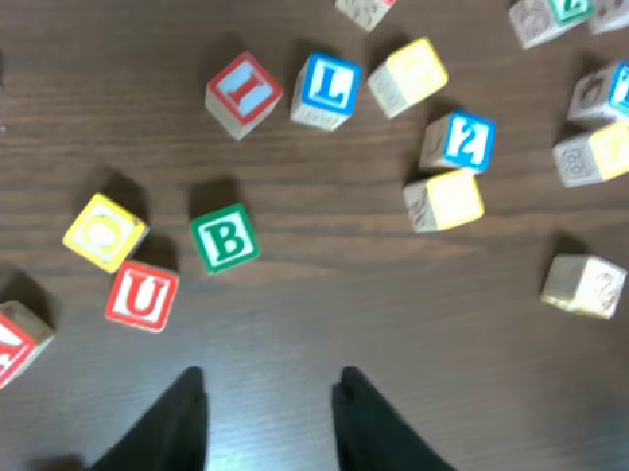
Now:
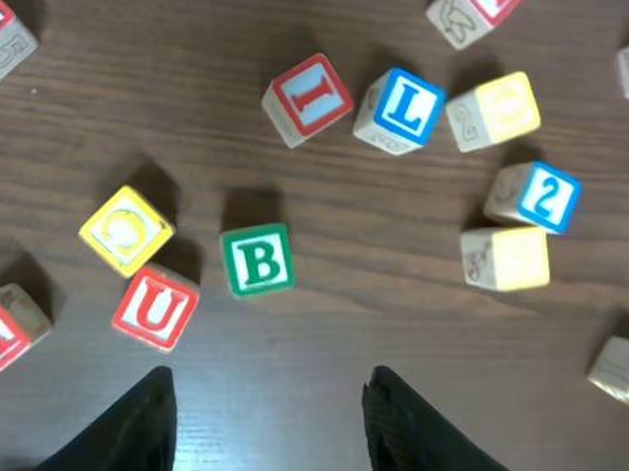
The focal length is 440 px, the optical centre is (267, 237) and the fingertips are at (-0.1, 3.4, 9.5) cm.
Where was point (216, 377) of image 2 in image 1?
[208, 353]
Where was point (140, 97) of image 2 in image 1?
[97, 118]
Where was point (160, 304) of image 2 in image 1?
[145, 291]
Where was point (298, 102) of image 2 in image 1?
[234, 98]
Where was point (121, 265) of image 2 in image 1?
[105, 263]
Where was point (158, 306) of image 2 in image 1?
[143, 293]
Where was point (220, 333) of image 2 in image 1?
[205, 312]
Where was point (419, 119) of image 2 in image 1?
[342, 93]
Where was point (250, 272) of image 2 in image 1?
[219, 249]
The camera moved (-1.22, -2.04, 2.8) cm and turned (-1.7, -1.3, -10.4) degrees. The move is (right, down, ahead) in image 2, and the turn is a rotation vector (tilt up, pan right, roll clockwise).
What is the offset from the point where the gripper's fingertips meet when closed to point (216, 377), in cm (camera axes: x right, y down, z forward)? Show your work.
Same point in image 1: (208, 353)
Lens distortion: small
Corrected for the turn = (208, 353) rotated by (1.7, 1.3, 10.4) degrees = (200, 327)
Disparity in y = 327 - 377 = -50 px
Pixels from centre = 327 - 237 = 90 px
Depth = (focal length × move down - pixels from centre × move ahead) / disparity = (440 × (-2.04) - 90 × 2.8) / (-50) = (-897.6 - 252) / (-50) = -1149.6 / (-50) = 23.0 cm
Right of the camera = (x - centre x) × depth / focal length = (216 - 267) × 23.0 / 440 = -2.7 cm
Down from the camera = (y - centre y) × depth / focal length = (377 - 237) × 23.0 / 440 = 7.3 cm
Offset = (right, down, depth) - fingertips = (-2.7, 7.3, 23.0) - (-0.1, 3.4, 9.5) = (-2.6, 3.9, 13.5) cm
Is that point where the fingertips would close? no
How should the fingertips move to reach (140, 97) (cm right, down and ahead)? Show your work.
Same point in image 1: (97, 118)
Lens distortion: small
Corrected for the turn = (97, 118) rotated by (1.7, 1.3, 10.4) degrees = (132, 77)
Disparity in y = 77 - 97 = -20 px
Pixels from centre = 77 - 237 = -160 px
Depth = (focal length × move down - pixels from centre × move ahead) / disparity = (440 × (-2.04) - (-160) × 2.8) / (-20) = (-897.6 - (-448)) / (-20) = -449.6 / (-20) = 22.5 cm
Right of the camera = (x - centre x) × depth / focal length = (140 - 267) × 22.5 / 440 = -6.5 cm
Down from the camera = (y - centre y) × depth / focal length = (97 - 237) × 22.5 / 440 = -7.2 cm
Offset = (right, down, depth) - fingertips = (-6.5, -7.2, 22.5) - (-0.1, 3.4, 9.5) = (-6.4, -10.6, 13.0) cm
Is that point where the fingertips would close? no
